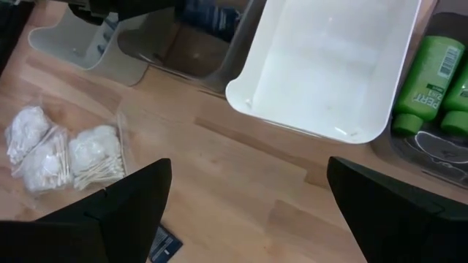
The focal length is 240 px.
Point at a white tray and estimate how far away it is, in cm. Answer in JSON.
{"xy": [322, 66], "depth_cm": 28.5}
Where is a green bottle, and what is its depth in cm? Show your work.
Location: (431, 73)
Opposite edges: (404, 135), (446, 37)
Span in pixels = √((446 - 404)² + (135 - 37)²) = 107 px
Physical span ≈ 10.2 cm
Depth = focal length × physical span / span in pixels = 240 × 10.2 / 107 = 22.9 cm
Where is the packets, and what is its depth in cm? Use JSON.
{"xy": [50, 165], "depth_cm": 34.7}
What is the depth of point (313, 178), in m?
0.27
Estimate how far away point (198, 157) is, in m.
0.31
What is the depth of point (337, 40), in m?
0.29
